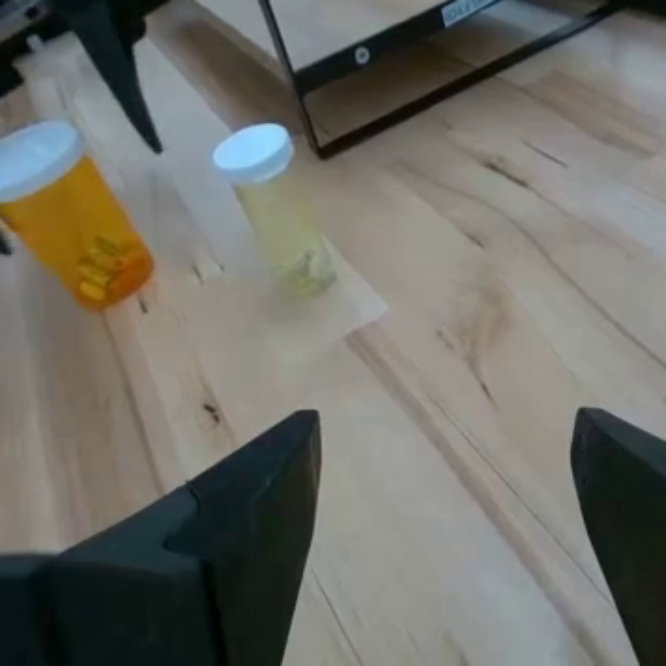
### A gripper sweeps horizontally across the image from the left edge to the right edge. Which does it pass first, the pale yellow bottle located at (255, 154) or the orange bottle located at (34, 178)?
the orange bottle

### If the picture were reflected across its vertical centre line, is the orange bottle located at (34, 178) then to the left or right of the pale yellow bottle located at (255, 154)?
right

